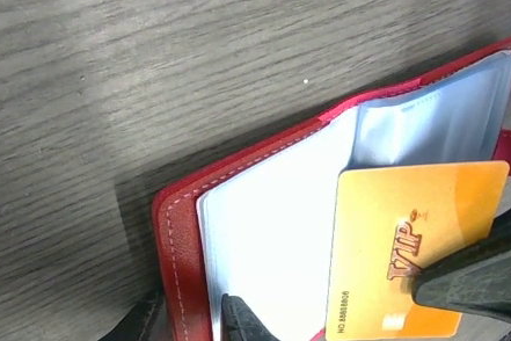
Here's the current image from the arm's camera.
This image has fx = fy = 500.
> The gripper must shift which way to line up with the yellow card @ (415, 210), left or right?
right
